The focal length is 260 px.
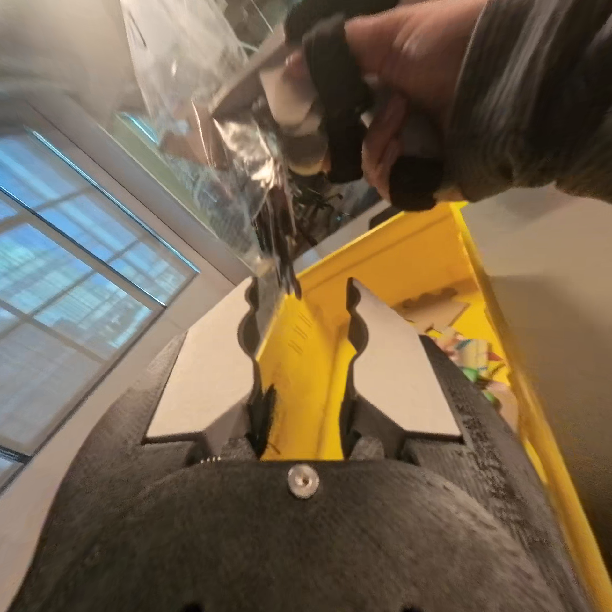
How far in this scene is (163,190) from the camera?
9.598 ft

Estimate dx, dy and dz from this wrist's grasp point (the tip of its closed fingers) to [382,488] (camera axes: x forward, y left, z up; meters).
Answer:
(-0.103, -0.014, -0.050)

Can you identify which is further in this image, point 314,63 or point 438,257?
point 438,257

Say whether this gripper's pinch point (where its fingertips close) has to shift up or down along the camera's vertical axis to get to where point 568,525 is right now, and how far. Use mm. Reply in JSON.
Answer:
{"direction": "down", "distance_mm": 77}

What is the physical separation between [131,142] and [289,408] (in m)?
3.833

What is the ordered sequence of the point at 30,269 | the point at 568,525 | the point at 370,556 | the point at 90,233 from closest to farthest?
the point at 370,556
the point at 568,525
the point at 30,269
the point at 90,233

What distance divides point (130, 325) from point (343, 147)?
2.939 metres

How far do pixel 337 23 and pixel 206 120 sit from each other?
0.299 feet

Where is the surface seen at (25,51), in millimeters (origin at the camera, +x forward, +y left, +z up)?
(1983, 2170, 1963)

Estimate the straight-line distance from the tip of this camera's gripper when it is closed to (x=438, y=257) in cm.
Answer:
19.3

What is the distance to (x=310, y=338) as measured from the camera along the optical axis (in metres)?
0.334

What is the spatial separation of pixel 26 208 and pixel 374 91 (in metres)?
3.423

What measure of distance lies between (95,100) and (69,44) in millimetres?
395

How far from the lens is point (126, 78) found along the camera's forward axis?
2415 mm

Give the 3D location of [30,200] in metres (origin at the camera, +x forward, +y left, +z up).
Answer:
(2.344, 2.515, 0.967)

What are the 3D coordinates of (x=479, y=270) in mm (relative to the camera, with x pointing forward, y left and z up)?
(150, -101, 21)

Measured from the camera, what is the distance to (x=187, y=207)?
3.021 metres

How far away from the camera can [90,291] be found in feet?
7.848

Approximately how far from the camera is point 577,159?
9.8 cm

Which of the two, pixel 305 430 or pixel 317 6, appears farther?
pixel 305 430

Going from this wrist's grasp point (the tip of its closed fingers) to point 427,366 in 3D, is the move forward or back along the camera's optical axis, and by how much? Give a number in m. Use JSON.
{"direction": "back", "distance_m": 0.071}

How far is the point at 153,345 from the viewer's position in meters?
2.525

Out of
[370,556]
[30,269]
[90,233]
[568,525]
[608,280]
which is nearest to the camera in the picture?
[370,556]

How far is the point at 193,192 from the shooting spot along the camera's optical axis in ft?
0.571

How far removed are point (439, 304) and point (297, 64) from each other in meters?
0.246

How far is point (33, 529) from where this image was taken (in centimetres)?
156.4

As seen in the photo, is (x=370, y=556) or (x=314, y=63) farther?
(x=314, y=63)
